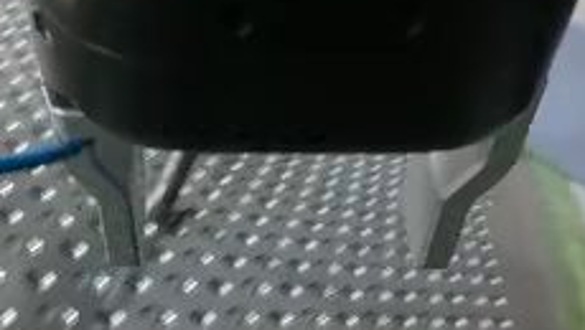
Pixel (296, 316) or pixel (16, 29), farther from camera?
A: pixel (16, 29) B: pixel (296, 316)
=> A: pixel (16, 29)
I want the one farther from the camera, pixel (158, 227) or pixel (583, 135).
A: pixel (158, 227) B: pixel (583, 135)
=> B: pixel (583, 135)
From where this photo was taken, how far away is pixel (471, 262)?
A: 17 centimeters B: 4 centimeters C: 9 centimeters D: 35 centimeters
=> D: 35 centimeters
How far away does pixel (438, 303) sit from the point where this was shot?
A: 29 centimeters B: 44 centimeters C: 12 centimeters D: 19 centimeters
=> A: 29 centimeters
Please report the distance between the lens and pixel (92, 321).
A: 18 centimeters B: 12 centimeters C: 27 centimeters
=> A: 18 centimeters
